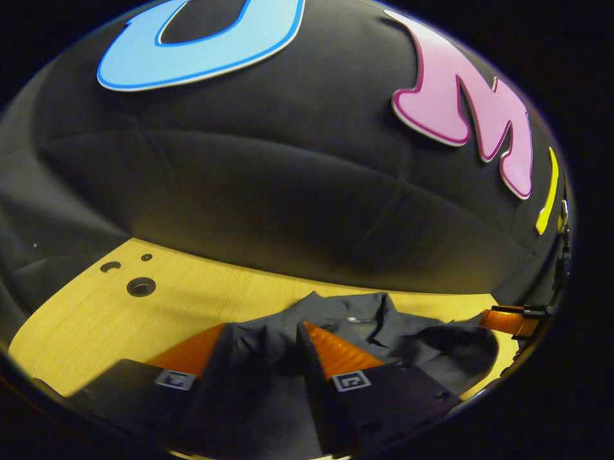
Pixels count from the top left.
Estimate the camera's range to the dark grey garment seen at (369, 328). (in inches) around 11.1 in
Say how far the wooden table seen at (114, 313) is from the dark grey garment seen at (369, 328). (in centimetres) around 39.5 cm
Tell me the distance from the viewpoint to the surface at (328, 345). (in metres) around 0.110 m
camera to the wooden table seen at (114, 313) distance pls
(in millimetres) around 169 mm
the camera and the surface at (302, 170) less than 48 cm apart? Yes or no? yes
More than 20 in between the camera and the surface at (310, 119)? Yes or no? no
